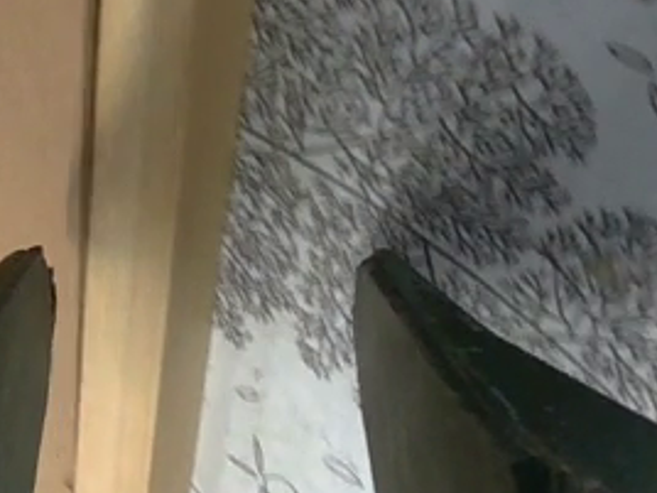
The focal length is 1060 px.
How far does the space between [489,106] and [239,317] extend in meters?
0.058

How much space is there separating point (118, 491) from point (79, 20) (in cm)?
8.2

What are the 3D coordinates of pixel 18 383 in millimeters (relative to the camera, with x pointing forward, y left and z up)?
(118, 35, -15)

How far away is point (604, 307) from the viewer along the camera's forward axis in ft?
0.463

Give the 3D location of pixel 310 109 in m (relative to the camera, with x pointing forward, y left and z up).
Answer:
(0.147, 0.003, 0.019)

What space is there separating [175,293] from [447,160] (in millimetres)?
48

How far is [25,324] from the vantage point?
0.122 meters

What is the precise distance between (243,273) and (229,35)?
0.041m

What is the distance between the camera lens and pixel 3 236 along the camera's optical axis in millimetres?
181

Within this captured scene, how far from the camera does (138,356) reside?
0.167 meters

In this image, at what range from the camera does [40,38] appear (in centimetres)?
15.6

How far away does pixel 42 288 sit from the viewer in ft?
0.433

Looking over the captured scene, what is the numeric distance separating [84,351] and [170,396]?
0.052 ft

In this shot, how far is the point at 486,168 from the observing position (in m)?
0.139

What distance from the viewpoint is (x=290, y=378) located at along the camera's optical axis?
0.568ft

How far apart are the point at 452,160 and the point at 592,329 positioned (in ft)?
0.093

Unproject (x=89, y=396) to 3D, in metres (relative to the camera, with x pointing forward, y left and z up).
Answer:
(0.175, 0.040, -0.025)

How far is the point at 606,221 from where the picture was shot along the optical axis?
135 millimetres
